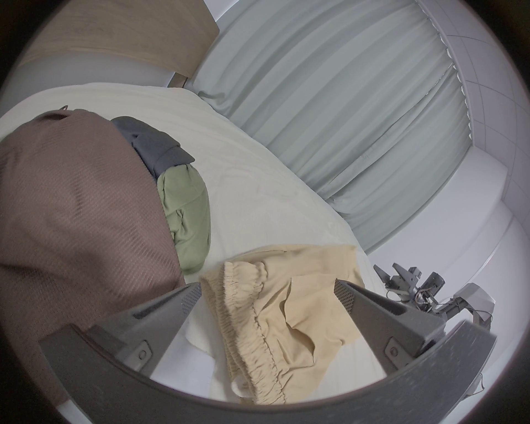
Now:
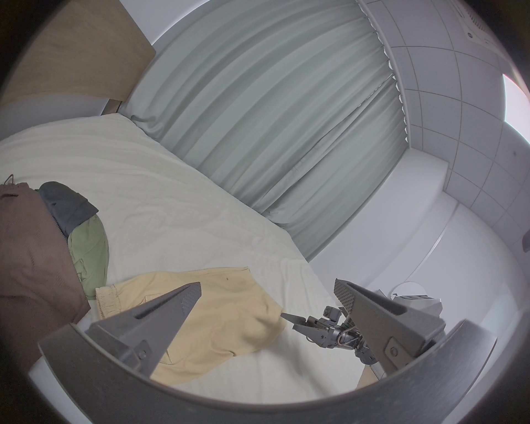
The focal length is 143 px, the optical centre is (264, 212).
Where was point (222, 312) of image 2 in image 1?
[332, 293]
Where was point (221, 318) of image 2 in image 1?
[333, 299]
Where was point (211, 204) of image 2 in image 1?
[288, 182]
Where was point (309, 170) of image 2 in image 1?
[378, 158]
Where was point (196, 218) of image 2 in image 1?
[282, 192]
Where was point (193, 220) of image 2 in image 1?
[281, 193]
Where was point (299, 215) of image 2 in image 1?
[363, 206]
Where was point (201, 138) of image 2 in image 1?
[272, 116]
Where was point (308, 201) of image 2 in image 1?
[374, 191]
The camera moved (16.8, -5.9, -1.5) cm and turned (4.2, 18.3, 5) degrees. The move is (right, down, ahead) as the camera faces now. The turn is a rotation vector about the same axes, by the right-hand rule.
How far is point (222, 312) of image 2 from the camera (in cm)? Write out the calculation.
In image 1: (332, 293)
Lens distortion: too large to triangulate
Estimated depth ~ 28.8 cm
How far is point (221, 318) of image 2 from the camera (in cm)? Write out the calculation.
In image 1: (333, 299)
Lens distortion: too large to triangulate
Estimated depth ~ 27.0 cm
